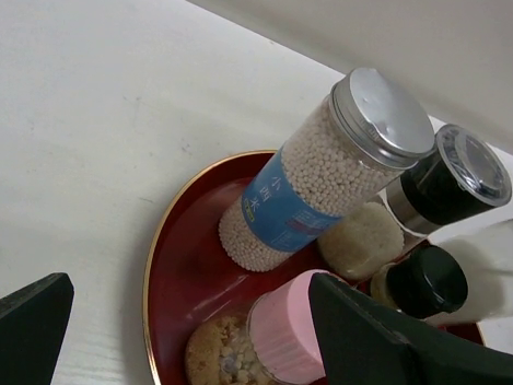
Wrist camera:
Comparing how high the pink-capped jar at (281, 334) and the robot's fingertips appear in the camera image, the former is lower.
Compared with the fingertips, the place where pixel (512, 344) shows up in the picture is lower.
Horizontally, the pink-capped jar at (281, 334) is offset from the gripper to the right.
